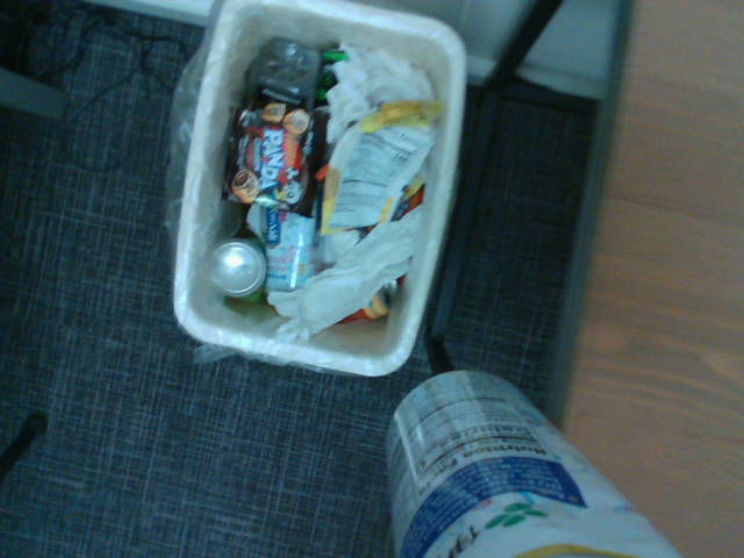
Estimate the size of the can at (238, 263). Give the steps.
Real size ≈ 5.3 cm
Opposite edges: (238, 240), (238, 297)
Size in pixels = 297 − 240 = 57 px
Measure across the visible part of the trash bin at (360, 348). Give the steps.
Real size ≈ 22.5 cm
Opposite edges: (187, 162), (451, 204)
Size in pixels = √((451 − 187)² + (204 − 162)²) = 267 px
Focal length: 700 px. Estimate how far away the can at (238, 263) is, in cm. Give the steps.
Depth = focal length × real size / size in pixels = 700 × 5.3 / 57 = 65.1 cm
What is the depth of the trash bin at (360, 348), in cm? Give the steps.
Depth = focal length × real size / size in pixels = 700 × 22.5 / 267 = 59.0 cm
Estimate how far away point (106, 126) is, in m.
1.00
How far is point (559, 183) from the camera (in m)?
1.01
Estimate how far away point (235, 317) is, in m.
0.63
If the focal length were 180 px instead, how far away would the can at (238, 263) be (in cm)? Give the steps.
Depth = focal length × real size / size in pixels = 180 × 5.3 / 57 = 16.7 cm
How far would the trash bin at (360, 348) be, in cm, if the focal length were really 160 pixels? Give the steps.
Depth = focal length × real size / size in pixels = 160 × 22.5 / 267 = 13.5 cm
